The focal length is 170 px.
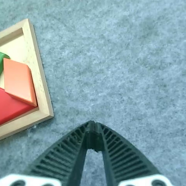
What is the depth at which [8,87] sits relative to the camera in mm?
182

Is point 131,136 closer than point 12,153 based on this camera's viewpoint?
Yes

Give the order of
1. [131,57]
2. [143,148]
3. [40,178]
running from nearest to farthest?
[40,178] < [143,148] < [131,57]

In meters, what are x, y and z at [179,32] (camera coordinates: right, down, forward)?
(0.077, -0.055, 0.152)

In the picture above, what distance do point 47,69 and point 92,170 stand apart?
0.359ft

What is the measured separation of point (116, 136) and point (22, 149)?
106 millimetres

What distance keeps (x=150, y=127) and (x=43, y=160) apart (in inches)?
3.42

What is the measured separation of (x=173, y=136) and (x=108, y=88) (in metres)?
0.067

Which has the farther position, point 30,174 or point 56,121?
point 56,121

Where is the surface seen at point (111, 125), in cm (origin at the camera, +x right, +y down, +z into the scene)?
(1.6, 2.8, 15.0)

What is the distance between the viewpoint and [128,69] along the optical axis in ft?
0.519

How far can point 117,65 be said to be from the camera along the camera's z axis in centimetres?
16.3

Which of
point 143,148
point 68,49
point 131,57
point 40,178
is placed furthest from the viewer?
point 68,49

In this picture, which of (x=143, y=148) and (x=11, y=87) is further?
(x=11, y=87)

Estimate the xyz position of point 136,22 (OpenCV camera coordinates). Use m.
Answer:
(0.043, -0.069, 0.169)

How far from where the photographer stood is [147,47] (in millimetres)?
158

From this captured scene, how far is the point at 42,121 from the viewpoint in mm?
166

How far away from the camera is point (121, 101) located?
0.501 ft

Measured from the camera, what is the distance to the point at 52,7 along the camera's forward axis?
210 millimetres

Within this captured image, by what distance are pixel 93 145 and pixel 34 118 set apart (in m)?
0.075

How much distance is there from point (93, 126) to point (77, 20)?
4.96 inches

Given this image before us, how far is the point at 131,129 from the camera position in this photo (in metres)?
0.144

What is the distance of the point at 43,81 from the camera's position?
0.176 meters
